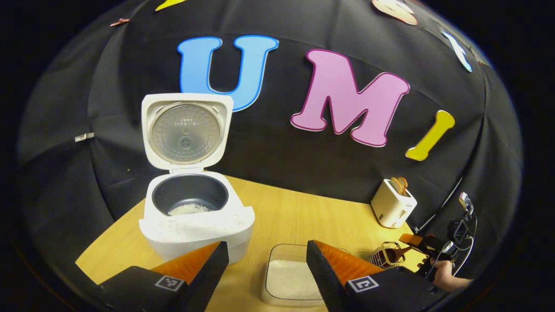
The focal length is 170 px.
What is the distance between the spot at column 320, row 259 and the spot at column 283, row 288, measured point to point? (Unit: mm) The distance is about 309mm.
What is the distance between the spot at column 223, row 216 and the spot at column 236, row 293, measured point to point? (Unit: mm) The distance is about 222mm.
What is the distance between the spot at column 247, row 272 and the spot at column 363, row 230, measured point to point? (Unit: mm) The distance is about 479mm.
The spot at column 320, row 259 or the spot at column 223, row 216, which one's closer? That's the spot at column 320, row 259.
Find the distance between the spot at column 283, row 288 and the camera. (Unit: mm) I'd estimate 276mm.
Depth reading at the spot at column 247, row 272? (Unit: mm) Roughly 321mm from the viewpoint.
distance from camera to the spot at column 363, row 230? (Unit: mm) It's 555mm away.
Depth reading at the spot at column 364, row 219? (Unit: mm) Close to 624mm.
